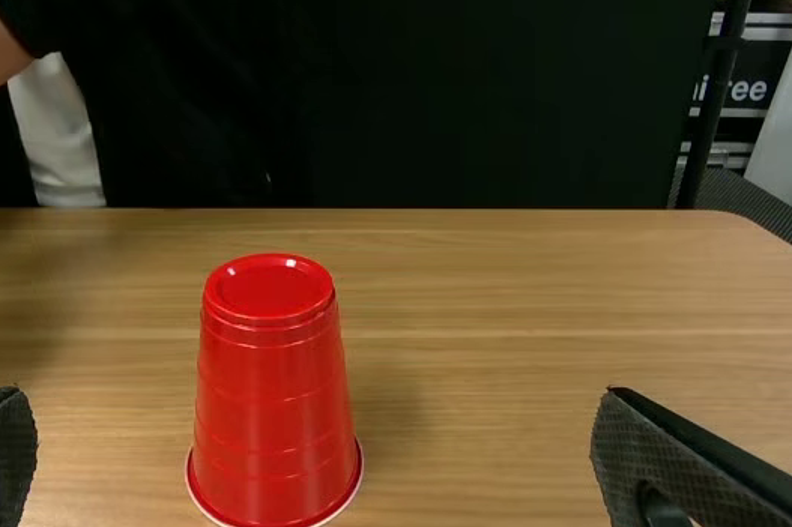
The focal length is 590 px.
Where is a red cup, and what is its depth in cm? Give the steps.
Position in the image: (275, 464)
Opposite edges: (197, 395), (347, 395)
Size in the image = 347 - 197 = 150 px
Physical size: about 7.3 cm
Depth = focal length * physical size / size in the image = 590 * 7.3 / 150 = 28.7 cm
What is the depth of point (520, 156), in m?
0.84
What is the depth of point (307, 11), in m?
0.68
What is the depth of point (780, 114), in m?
1.85
